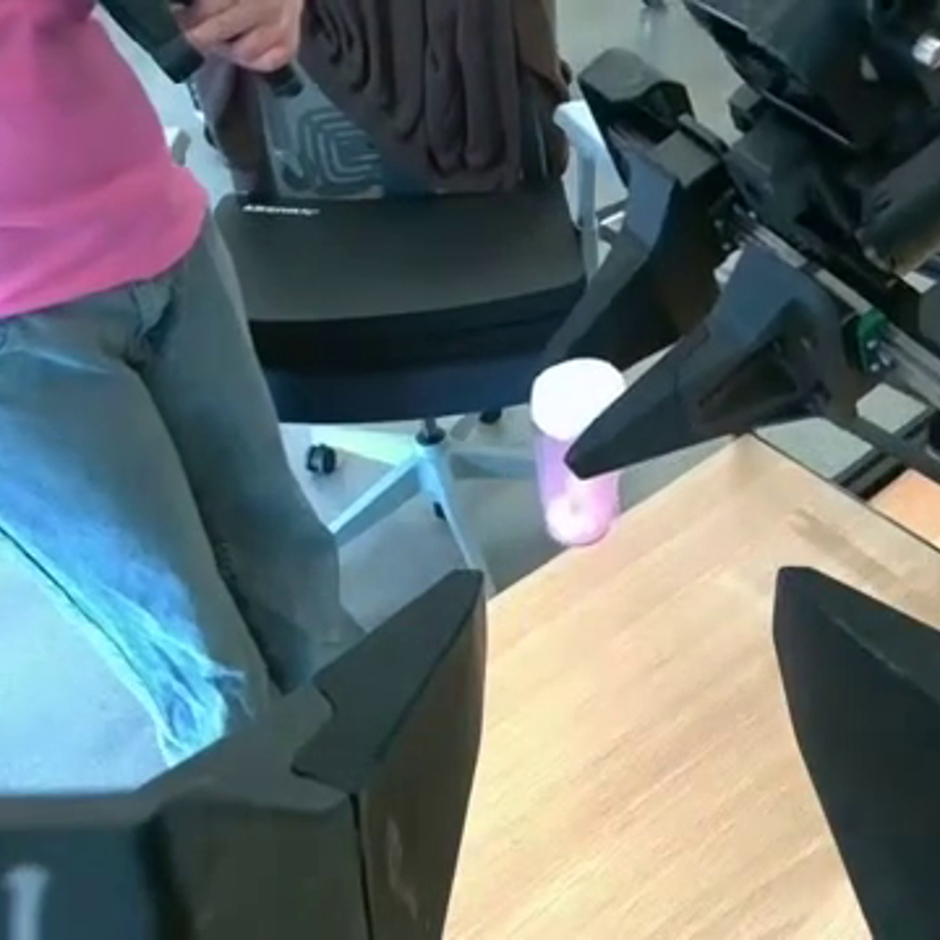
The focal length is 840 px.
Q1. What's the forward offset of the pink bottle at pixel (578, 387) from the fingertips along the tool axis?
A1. ~13cm

